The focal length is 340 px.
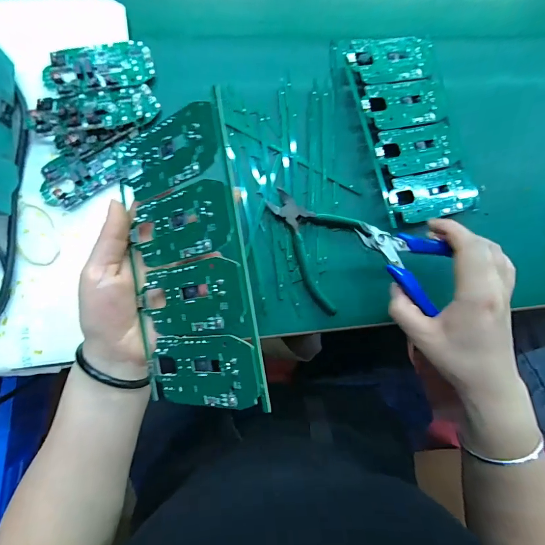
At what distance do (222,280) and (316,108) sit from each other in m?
0.23

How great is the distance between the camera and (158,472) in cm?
43.2

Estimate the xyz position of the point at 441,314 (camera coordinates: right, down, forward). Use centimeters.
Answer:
(13.3, 3.4, 27.1)

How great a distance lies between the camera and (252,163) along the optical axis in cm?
33.7

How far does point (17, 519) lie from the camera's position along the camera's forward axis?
263 millimetres

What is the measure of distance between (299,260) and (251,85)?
0.593ft

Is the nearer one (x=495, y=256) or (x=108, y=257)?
(x=108, y=257)

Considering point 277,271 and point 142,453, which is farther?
point 142,453

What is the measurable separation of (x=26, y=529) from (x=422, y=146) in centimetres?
47.2

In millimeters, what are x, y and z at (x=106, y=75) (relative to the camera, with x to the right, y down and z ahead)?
(-154, -182, 318)

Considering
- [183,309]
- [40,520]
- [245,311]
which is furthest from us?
[40,520]

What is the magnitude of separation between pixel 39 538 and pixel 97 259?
0.21 m

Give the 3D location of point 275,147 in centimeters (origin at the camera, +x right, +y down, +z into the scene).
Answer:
(0.3, -12.2, 33.7)

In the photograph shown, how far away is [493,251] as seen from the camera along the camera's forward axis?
276 millimetres

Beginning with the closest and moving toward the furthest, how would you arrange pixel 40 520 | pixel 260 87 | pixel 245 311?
pixel 245 311 → pixel 40 520 → pixel 260 87

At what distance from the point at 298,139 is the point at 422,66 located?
0.15m

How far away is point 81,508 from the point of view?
249 mm

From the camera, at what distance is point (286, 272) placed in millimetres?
333

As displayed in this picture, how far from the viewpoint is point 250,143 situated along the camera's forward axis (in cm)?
33.6

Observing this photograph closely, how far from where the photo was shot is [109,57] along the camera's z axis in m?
0.32

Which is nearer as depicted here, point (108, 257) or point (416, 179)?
point (108, 257)

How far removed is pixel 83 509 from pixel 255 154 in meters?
0.32

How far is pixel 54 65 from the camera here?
1.015 feet
